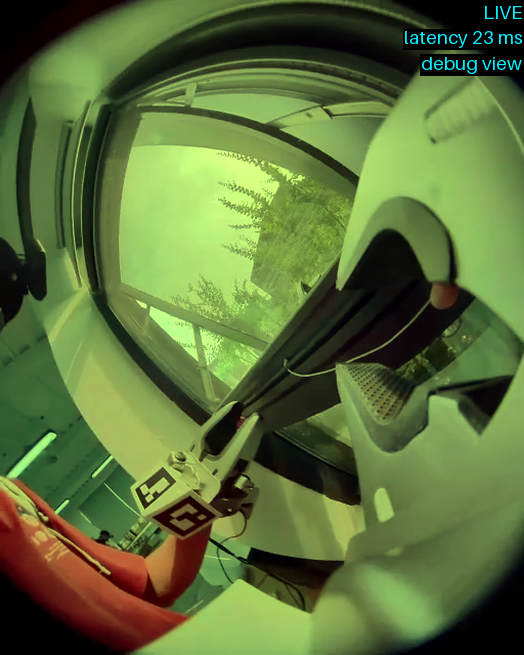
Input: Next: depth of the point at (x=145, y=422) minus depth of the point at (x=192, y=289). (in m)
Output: -0.224
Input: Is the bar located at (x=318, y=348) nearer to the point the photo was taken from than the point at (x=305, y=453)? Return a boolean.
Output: True
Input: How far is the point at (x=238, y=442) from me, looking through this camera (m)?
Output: 0.164
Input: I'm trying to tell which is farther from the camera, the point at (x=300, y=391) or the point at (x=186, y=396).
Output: point at (x=186, y=396)
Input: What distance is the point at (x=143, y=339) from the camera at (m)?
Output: 0.447
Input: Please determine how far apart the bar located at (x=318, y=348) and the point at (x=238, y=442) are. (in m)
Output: 0.149
